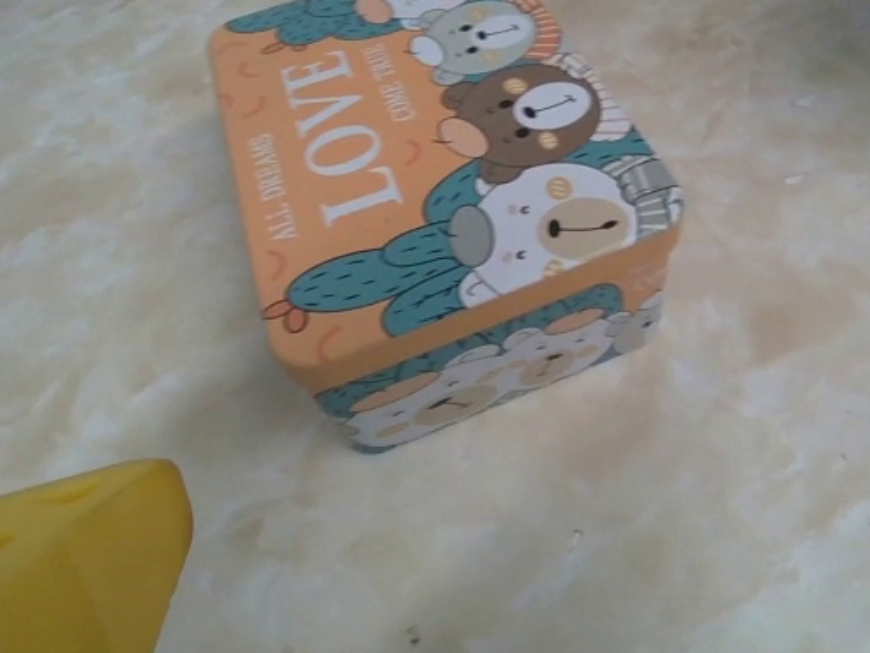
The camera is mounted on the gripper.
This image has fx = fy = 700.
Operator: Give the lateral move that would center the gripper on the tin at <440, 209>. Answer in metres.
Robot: left by 0.028 m
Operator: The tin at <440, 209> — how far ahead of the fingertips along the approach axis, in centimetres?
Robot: 12.9 cm
